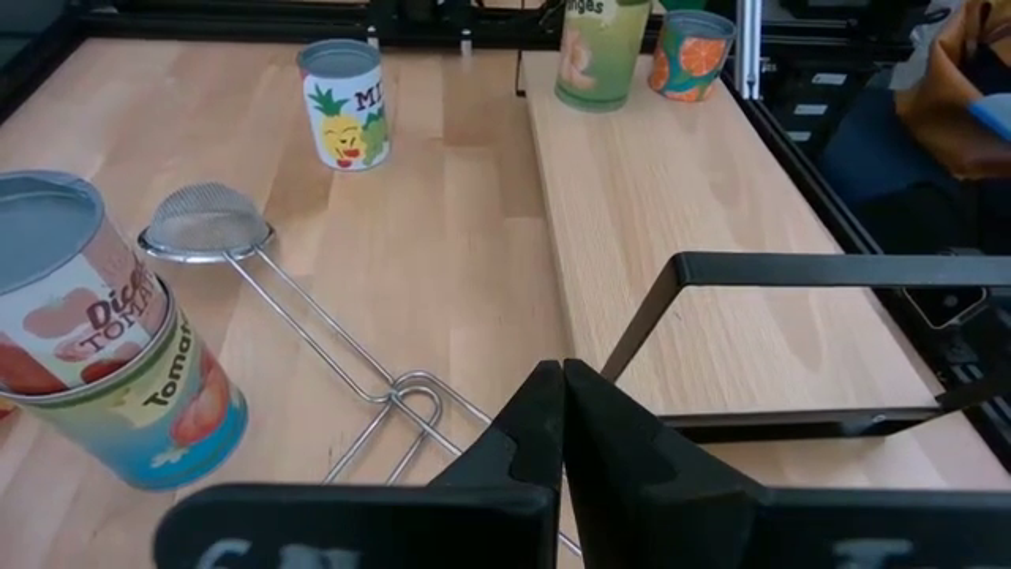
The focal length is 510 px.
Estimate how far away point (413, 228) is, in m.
0.401
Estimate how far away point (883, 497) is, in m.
0.035
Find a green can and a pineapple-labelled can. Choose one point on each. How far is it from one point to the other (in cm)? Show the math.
Green can: pixel (591, 32), depth ≈ 40.0 cm
Pineapple-labelled can: pixel (338, 62), depth ≈ 39.6 cm
Difference in the image plane ≈ 19.9 cm
Depth difference = 40.0 - 39.6 = 0.4 cm
Distance = √(difference in the image plane² + depth difference²) = √(19.9² + 0.4²) = 19.9 cm
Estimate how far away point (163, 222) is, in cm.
33.7
